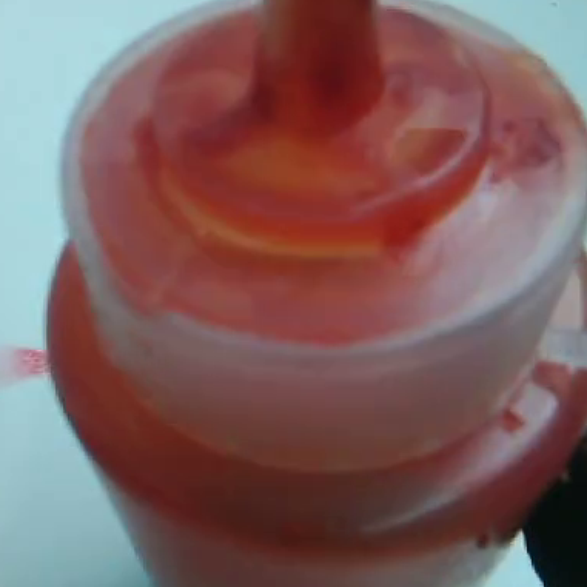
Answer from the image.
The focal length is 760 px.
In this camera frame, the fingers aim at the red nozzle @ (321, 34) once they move up.
